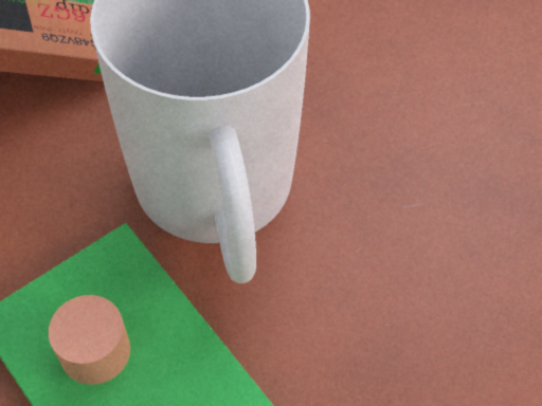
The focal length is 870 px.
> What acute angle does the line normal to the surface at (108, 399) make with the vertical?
0 deg
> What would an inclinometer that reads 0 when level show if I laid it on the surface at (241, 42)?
89 deg
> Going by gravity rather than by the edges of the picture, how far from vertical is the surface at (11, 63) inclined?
0 deg
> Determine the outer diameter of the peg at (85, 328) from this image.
28mm
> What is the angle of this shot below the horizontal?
58 deg
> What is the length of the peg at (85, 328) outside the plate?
22mm
